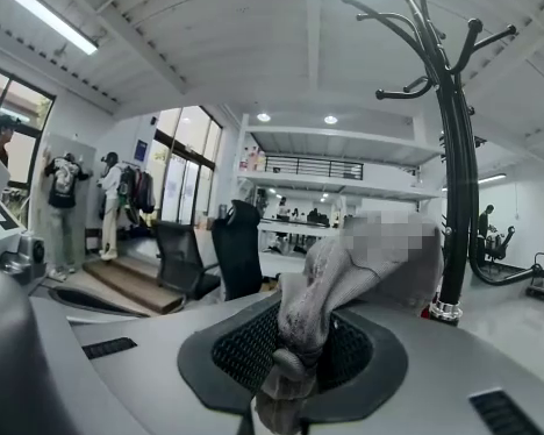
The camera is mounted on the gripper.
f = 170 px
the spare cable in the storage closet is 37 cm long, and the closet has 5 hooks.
- what depth is the spot at pixel [327, 93] at
In centimeters, please. Round it. Tell me briefly.
- The spot at pixel [327, 93] sits about 178cm away.
- Looking at this photo, what's the depth of the coat rack located at [453, 178] in centimeters? Round it. Tell me briefly.
- It's about 17cm away.
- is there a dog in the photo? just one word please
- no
- Under 20cm from the camera, the cap located at [340, 265]?
- yes
- camera to the spot at pixel [150, 127] distance pls
In centimeters, please. Round it. Tell me briefly.
- The spot at pixel [150, 127] sits about 347cm away.
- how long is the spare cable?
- the spare cable is 37 cm long.
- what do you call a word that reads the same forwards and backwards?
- a palindrome
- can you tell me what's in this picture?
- it's a wide view of a bright white room with a gripper and grey fabric up close, a black coat rack, office chairs, shelves and a few people in the background.
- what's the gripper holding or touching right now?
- it looks like it's holding a grey piece of cloth.
